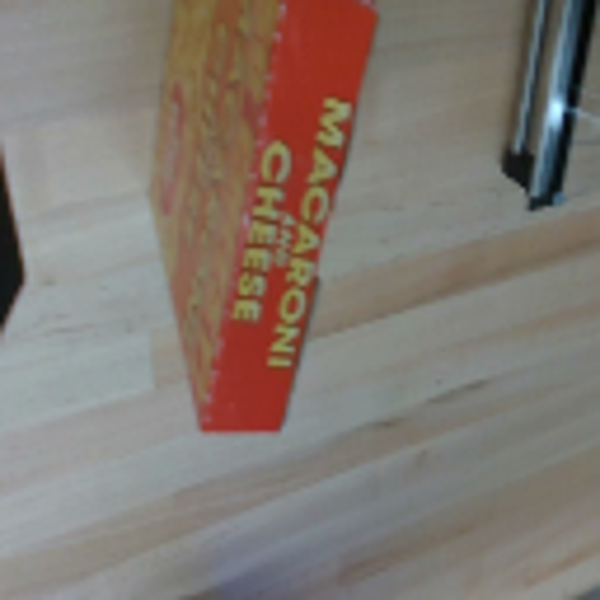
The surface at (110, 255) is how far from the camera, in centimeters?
35.2 cm

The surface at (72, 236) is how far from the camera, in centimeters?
34.0 cm

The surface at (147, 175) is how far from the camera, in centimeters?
34.0 cm

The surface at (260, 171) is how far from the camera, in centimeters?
19.7 cm

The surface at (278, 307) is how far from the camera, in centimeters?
21.6 cm

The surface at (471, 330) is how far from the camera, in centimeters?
49.7 cm

